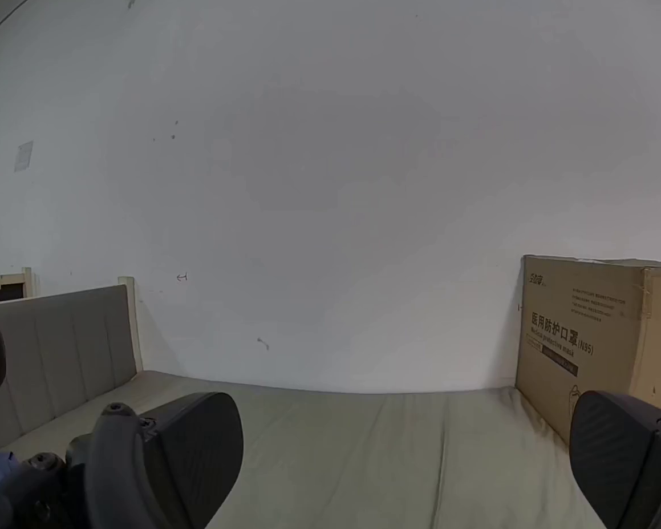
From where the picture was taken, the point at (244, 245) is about 115.5 cm away.
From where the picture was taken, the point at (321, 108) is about 109.0 cm away.
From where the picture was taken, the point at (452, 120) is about 101.6 cm away.
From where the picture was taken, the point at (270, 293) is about 115.1 cm away.
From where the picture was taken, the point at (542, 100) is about 93.9 cm away.
